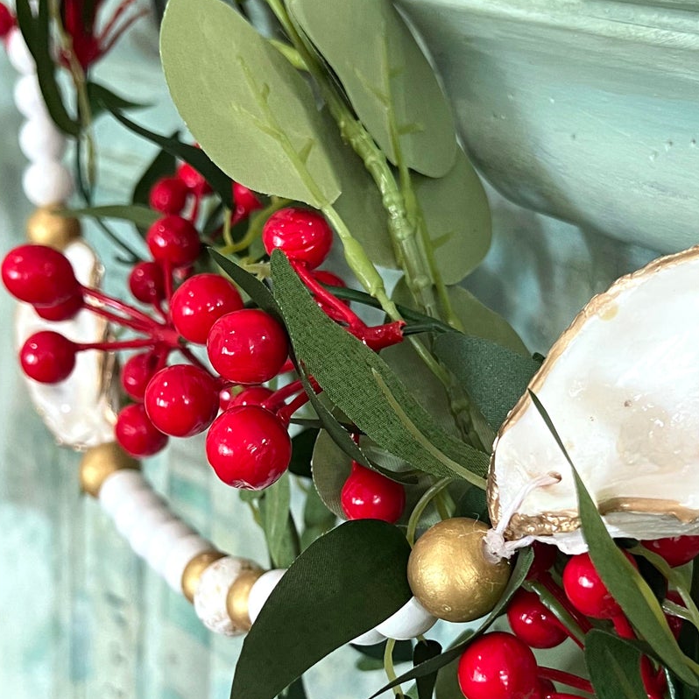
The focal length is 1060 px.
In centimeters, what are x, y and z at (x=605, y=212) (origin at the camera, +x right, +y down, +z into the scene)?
(7, -4, 30)

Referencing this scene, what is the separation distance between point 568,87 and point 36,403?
35 cm

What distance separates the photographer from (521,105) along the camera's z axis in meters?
0.30

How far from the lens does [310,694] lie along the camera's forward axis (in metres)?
0.51

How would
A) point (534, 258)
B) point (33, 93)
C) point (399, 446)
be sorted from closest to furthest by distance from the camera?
1. point (399, 446)
2. point (534, 258)
3. point (33, 93)

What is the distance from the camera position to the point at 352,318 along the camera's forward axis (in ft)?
0.98

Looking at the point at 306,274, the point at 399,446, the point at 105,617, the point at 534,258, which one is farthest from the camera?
the point at 105,617

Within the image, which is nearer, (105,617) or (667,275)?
(667,275)

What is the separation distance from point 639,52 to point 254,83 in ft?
0.37

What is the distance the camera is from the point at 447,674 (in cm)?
35

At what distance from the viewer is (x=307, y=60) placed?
329mm

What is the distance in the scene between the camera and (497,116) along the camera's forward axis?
317 millimetres

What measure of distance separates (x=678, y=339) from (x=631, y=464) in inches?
1.2

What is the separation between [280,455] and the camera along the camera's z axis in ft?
0.93

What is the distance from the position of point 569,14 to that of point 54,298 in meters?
0.24

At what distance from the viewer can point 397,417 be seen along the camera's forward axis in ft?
0.85

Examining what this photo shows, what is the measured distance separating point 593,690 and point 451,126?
17 cm

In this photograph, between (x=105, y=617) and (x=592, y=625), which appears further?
(x=105, y=617)

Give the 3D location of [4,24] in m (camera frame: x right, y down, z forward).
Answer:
(-0.14, -0.14, 0.46)

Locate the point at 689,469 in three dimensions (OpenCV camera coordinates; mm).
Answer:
(76, 27, 232)

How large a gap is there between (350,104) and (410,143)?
0.02 m

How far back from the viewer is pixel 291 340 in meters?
0.28
